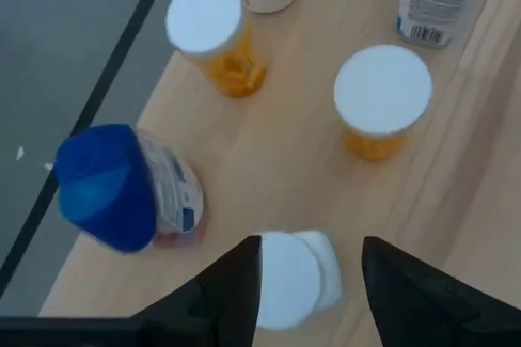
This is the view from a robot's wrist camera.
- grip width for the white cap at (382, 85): 44 millimeters
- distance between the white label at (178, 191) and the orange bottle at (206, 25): 92 millimeters
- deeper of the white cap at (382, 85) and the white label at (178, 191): The white label
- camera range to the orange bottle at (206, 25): 185 millimeters
